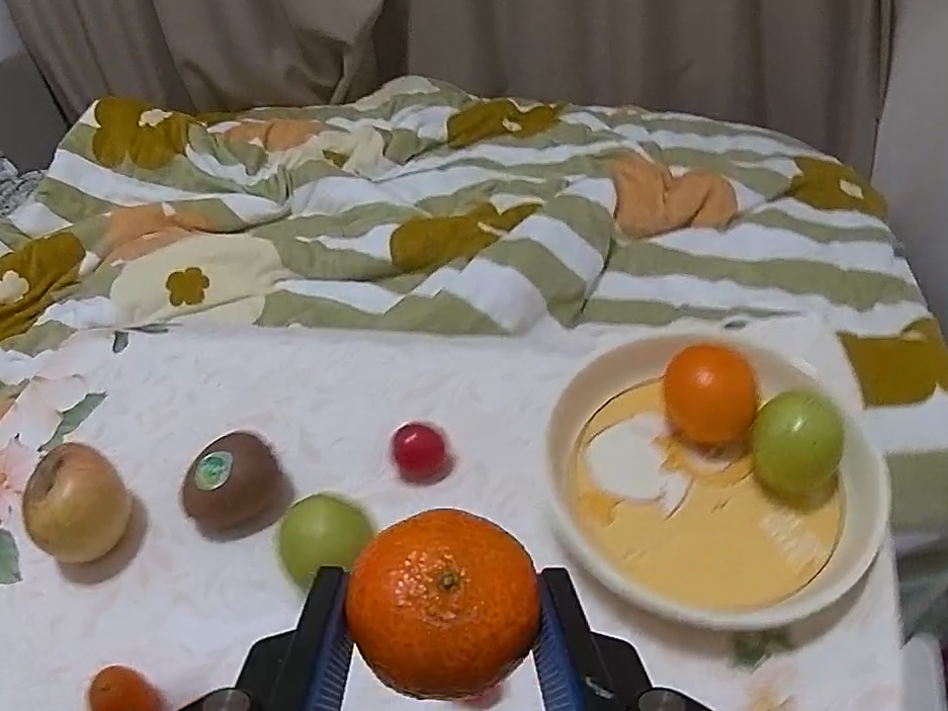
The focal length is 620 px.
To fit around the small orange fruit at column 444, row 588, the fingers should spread 1.3 inches.
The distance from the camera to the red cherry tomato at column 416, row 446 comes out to 13.5 inches.
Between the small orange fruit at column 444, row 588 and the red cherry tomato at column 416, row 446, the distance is 9.6 inches.
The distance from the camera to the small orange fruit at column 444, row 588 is 3.9 inches.
